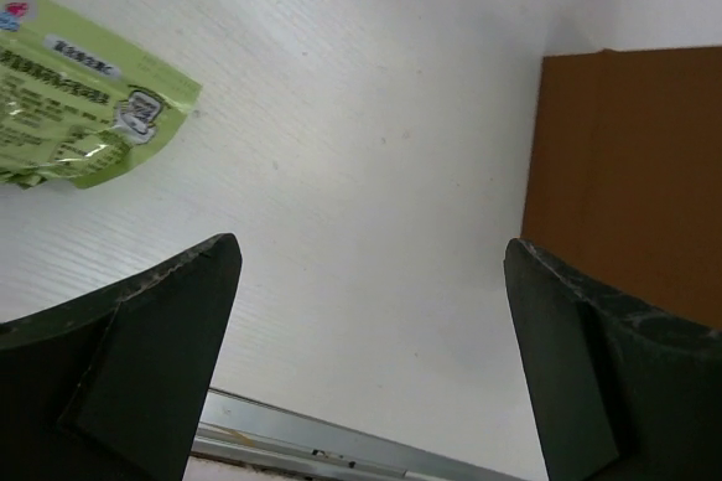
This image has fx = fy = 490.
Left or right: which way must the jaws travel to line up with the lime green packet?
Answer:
Left.
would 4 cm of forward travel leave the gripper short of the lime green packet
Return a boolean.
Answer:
True
